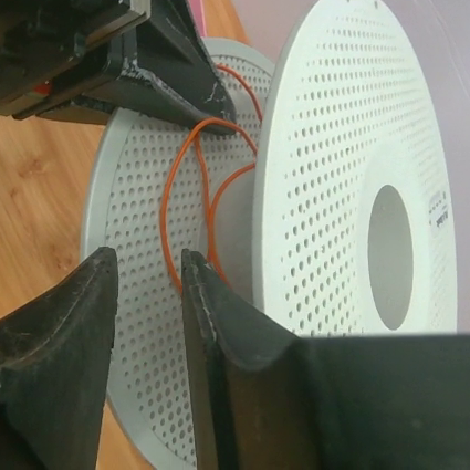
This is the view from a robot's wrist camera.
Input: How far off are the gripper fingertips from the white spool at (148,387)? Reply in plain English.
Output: The white spool at (148,387) is located 1.9 inches from the end effector's fingertips.
